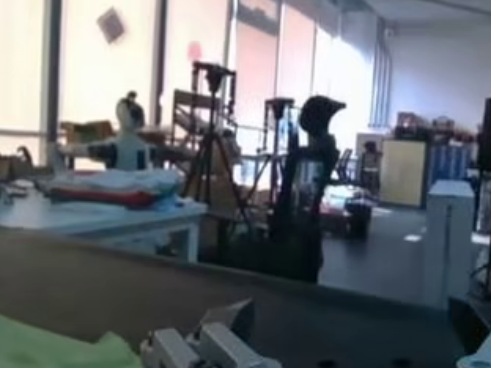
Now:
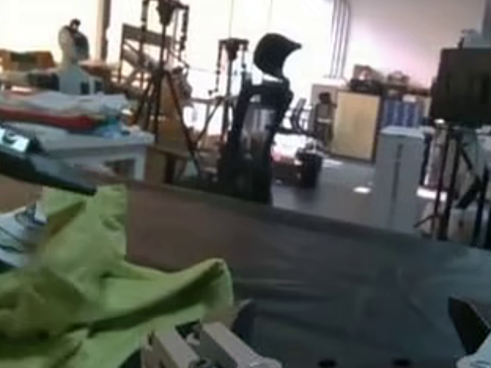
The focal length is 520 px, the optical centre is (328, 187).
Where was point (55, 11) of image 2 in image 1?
[113, 82]
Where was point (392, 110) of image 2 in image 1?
[439, 156]
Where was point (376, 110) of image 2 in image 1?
[423, 157]
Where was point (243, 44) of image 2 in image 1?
[288, 104]
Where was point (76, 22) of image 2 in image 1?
[132, 94]
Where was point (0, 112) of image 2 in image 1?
[65, 192]
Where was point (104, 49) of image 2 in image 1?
[158, 115]
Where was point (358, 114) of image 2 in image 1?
[404, 161]
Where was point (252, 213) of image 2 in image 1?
[304, 296]
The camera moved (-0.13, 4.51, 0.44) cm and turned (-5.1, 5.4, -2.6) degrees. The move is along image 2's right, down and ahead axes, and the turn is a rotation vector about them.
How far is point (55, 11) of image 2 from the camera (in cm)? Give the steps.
Same point in image 1: (113, 82)
Lens distortion: small
Without the rotation = (113, 82) rotated by (5.1, -5.4, 2.6) degrees = (54, 15)
Disparity in y = 15 - 11 = 4 px, too small to triangulate
Depth ≈ 446.5 cm
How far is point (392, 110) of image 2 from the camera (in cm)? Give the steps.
Same point in image 1: (439, 156)
Lens distortion: small
Without the rotation = (439, 156) rotated by (5.1, -5.4, 2.6) degrees = (392, 114)
Disparity in y = 114 - 110 = 4 px, too small to triangulate
Depth ≈ 737.4 cm
